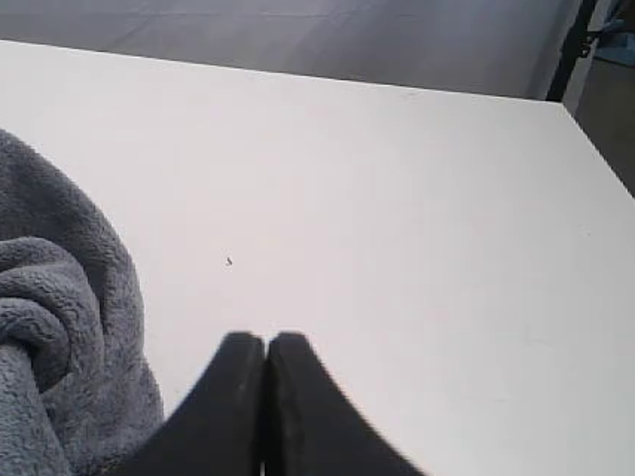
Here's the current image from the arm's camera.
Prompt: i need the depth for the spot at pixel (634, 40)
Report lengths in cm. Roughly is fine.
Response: 317 cm

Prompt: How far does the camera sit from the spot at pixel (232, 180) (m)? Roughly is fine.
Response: 0.51 m

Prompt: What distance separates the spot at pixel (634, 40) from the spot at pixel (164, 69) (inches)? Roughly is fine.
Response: 118 in

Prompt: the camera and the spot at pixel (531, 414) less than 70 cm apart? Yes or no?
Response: yes

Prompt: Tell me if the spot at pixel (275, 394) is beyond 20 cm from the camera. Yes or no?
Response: no

